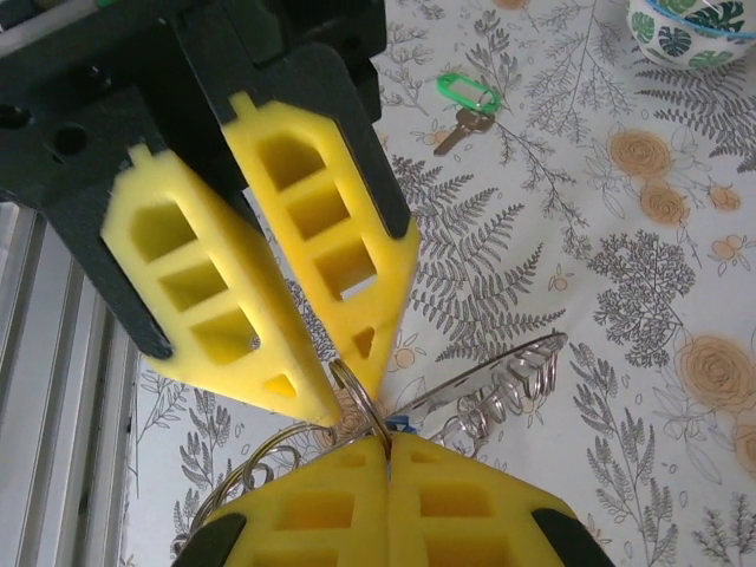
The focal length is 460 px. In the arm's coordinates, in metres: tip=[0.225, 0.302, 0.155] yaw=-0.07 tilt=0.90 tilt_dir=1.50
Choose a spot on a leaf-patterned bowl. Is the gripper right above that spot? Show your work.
Leaf-patterned bowl: pixel (676, 41)
Going straight down, the gripper lands at: (384, 489)
Error right in the image ~ 0.192 m
Error up in the image ~ 0.259 m
Image right, in the arm's axes = (cos(yaw), sin(yaw)) = (cos(-0.07), sin(-0.07)) = (0.998, -0.070)
Image up, in the arm's axes = (-sin(yaw), cos(yaw)) = (0.070, 0.998)
Move = error right * image right + error up * image up = 0.192 * (0.998, -0.070) + 0.259 * (0.070, 0.998) = (0.210, 0.245) m
Goal = tip + move = (0.225, 0.302) + (0.210, 0.245) = (0.435, 0.547) m
Length of the move = sqrt(0.210**2 + 0.245**2) = 0.323 m
Lined up (within 0.02 m)? 0.323 >= 0.02, so no
